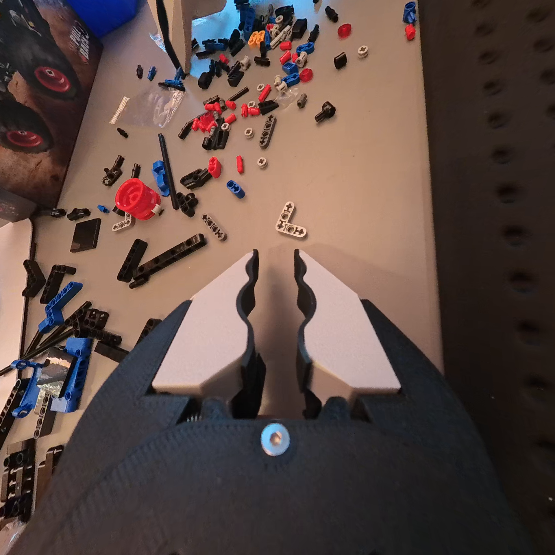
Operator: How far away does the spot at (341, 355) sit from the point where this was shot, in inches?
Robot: Approx. 2.8 inches
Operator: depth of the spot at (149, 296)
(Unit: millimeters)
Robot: Approx. 192 millimeters
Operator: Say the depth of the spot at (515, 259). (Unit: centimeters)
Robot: Approx. 10.5 centimeters
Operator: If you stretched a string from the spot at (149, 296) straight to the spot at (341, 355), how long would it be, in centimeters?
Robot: Approx. 17.4 centimeters
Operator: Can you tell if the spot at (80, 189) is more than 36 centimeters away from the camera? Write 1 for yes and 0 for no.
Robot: 0
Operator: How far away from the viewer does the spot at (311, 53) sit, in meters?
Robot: Approx. 0.201 meters
